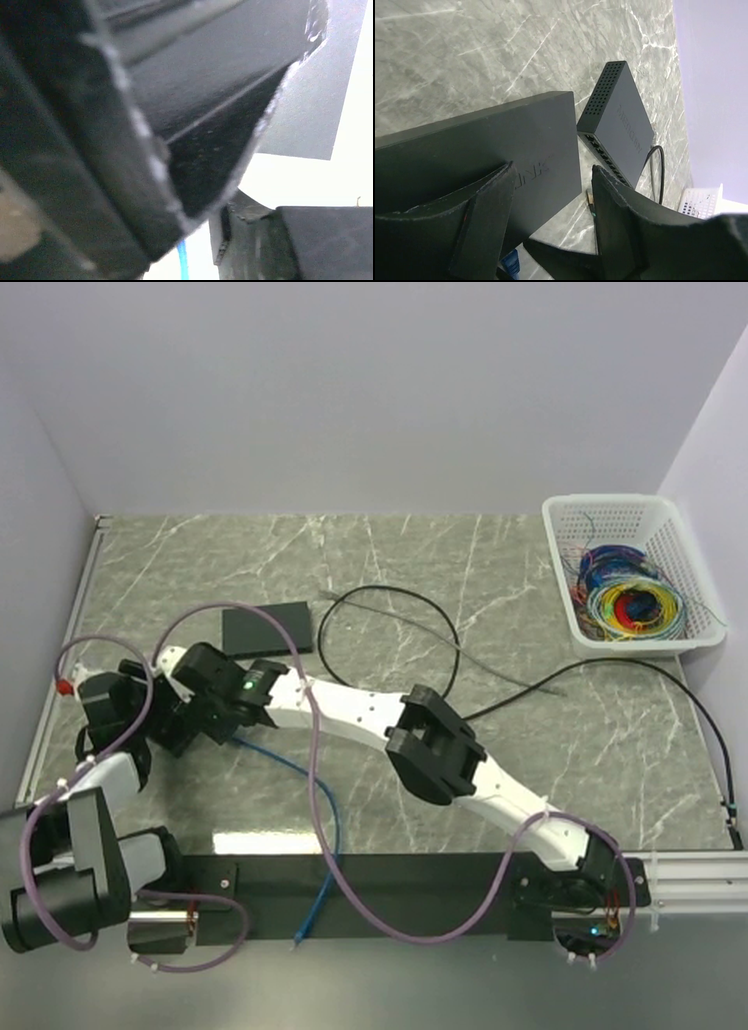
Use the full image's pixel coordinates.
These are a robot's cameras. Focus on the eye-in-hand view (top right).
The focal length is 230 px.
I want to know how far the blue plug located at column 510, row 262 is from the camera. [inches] 6.9 in
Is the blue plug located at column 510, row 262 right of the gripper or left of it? left
